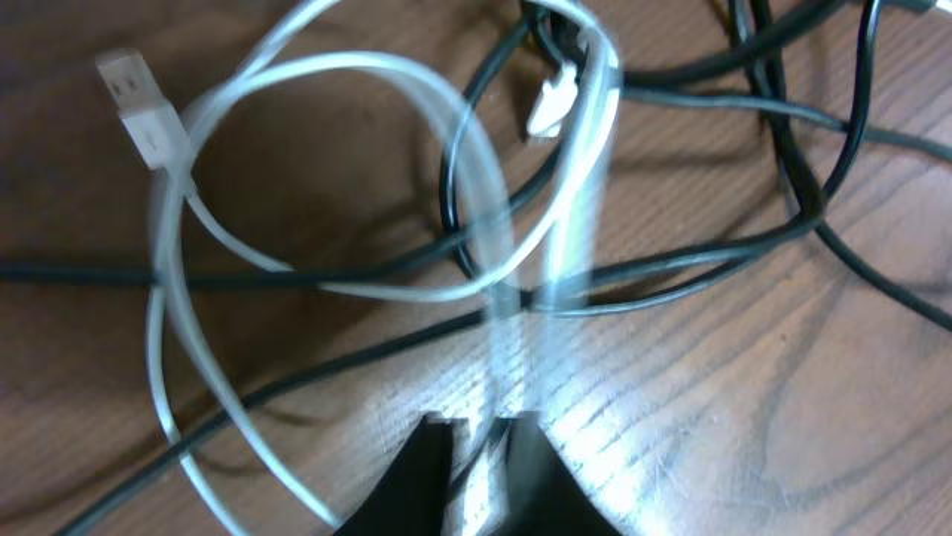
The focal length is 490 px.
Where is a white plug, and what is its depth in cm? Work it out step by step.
Position in the image: (146, 112)
Endpoints: (117, 52), (171, 161)
Size in the image = √((171 - 117)² + (161 - 52)²) = 122 px
Real size ≈ 3.2 cm
Distance from the camera = focal length × real size / size in the image = 490 × 3.2 / 122 = 12.9 cm
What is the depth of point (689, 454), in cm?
16.9
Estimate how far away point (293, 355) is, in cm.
14.0
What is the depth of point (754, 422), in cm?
17.4
